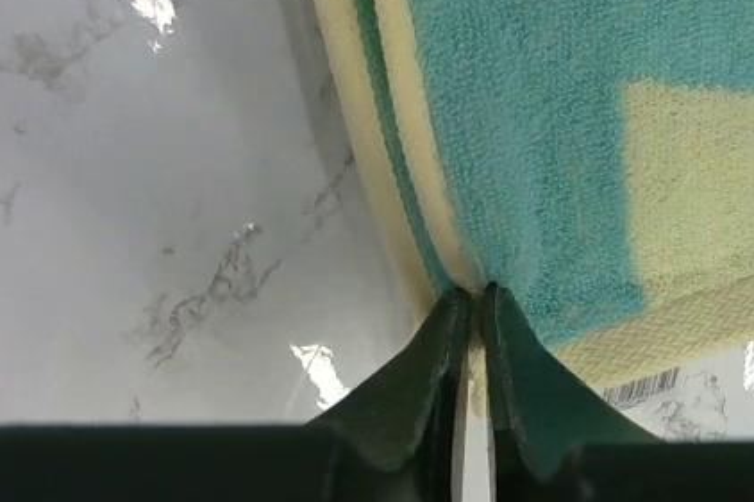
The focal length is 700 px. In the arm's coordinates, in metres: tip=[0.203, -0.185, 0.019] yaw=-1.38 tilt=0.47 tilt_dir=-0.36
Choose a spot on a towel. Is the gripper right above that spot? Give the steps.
Towel: at (688, 54)
Going straight down, the gripper lands at: (463, 282)
Gap right in the image ≈ 0.047 m
Gap up in the image ≈ 0.050 m
Image right, in the arm's axes = (cos(yaw), sin(yaw)) = (cos(-1.38), sin(-1.38)) = (0.190, -0.982)
Image up, in the arm's axes = (-sin(yaw), cos(yaw)) = (0.982, 0.190)
Move = gap right × image right + gap up × image up = 0.047 × (0.190, -0.982) + 0.050 × (0.982, 0.190) = (0.058, -0.037) m
Target = tip + move = (0.203, -0.185) + (0.058, -0.037) = (0.261, -0.222) m
Distance to move = √(0.058² + (-0.037)²) = 0.069 m
Lined up (within 0.02 m)? 0.069 ≥ 0.02, so no
